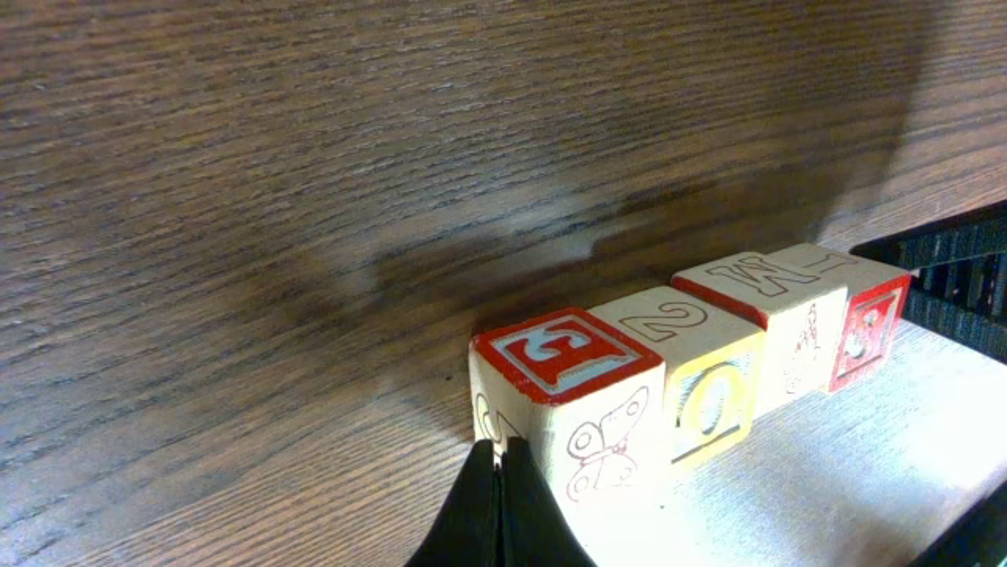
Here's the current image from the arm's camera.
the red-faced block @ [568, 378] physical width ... 0.040 meters
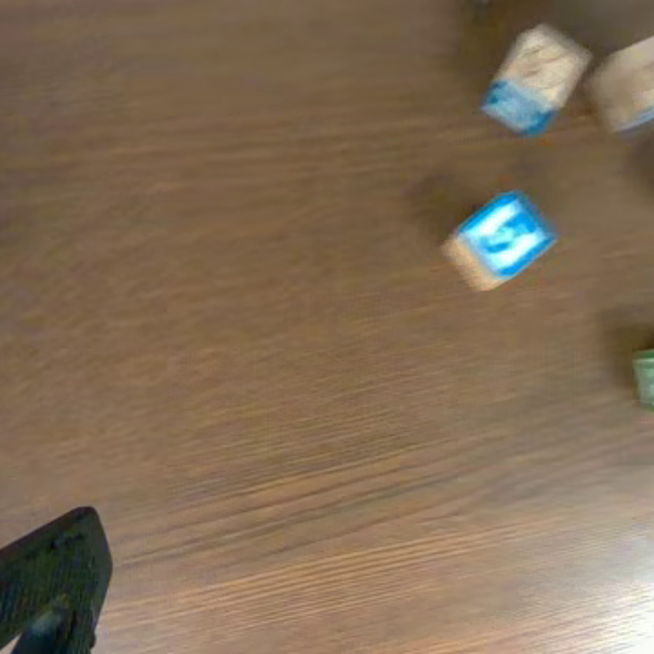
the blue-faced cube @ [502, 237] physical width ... 0.031 meters
